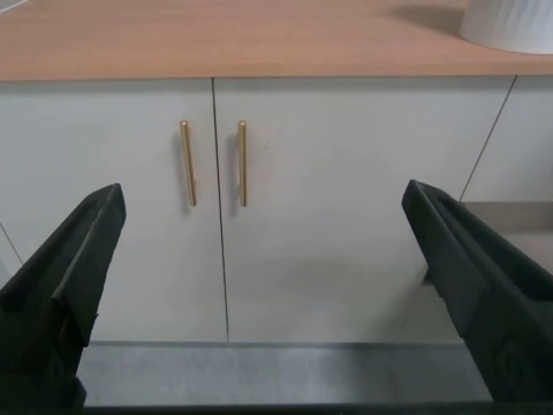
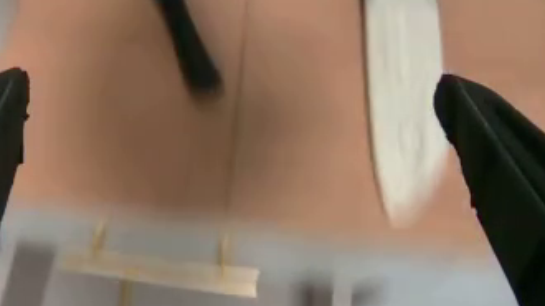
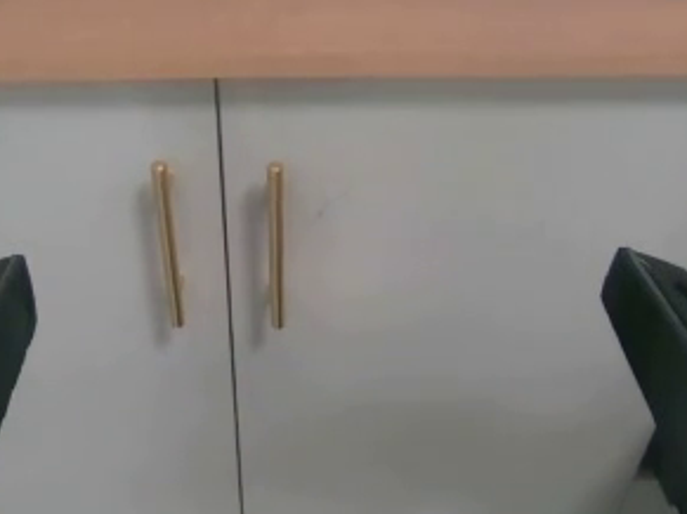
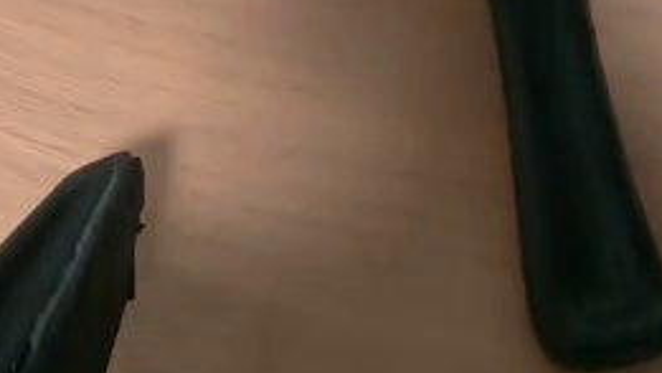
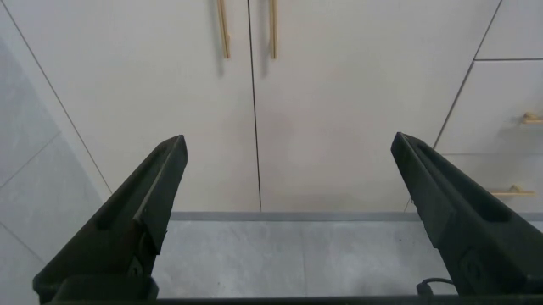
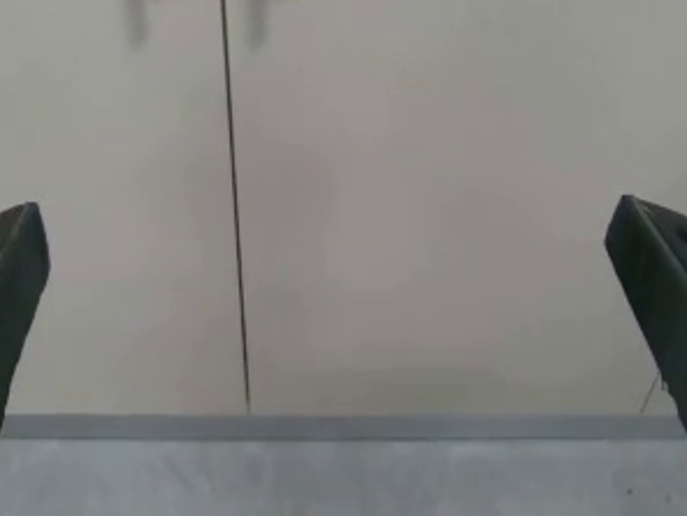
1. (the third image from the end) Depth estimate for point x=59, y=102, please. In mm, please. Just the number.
163
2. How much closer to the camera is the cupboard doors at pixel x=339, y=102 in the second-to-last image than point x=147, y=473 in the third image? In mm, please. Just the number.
196
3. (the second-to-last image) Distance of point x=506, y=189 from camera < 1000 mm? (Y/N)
Y
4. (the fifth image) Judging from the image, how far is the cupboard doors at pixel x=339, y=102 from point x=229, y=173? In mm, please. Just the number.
314
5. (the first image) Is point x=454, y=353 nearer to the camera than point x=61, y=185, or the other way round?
point x=61, y=185
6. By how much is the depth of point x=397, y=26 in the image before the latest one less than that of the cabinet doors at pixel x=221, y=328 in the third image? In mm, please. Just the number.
185
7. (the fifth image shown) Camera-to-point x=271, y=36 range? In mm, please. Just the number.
454
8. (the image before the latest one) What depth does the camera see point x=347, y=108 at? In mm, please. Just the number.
570
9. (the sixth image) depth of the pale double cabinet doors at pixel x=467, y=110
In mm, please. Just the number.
571
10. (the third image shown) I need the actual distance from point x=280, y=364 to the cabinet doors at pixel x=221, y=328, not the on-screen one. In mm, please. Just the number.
66
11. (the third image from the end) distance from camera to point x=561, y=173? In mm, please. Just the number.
138
